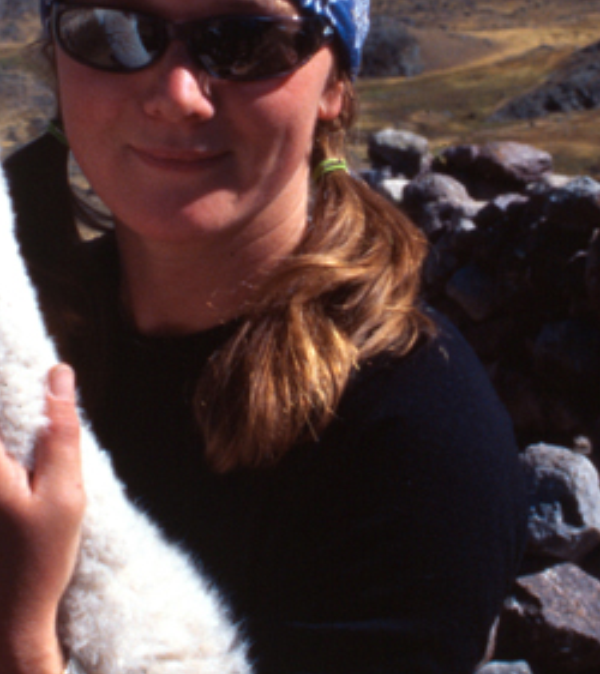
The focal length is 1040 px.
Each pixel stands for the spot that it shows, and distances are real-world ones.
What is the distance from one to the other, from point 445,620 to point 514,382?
5.22 metres

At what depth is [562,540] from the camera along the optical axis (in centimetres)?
319

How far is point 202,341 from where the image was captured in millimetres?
1754

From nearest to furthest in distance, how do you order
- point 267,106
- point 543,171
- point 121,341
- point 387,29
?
point 267,106, point 121,341, point 543,171, point 387,29

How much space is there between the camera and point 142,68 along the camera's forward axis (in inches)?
60.6

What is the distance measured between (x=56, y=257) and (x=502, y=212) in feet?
17.3

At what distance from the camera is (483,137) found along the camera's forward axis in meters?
18.8

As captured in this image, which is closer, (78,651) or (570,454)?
(78,651)

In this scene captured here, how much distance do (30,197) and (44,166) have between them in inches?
2.9

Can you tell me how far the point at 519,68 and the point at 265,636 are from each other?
30.5m

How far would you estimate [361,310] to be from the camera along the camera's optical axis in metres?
1.66

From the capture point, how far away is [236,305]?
5.88 feet

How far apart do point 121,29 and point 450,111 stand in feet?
80.0

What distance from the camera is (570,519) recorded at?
3.20 meters

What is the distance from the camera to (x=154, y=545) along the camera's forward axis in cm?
158

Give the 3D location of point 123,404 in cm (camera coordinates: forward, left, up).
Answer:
(183, 31, -11)

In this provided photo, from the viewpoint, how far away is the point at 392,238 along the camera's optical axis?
184 cm

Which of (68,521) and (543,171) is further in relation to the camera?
(543,171)

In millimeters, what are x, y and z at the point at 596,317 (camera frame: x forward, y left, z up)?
(6169, -1711, 132)

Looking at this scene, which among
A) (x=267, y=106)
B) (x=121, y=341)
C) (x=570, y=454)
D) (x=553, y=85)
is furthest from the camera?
(x=553, y=85)

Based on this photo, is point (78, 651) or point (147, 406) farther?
point (147, 406)

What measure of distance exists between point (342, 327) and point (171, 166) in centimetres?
36

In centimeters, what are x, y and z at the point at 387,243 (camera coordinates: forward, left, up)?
(182, -15, 17)
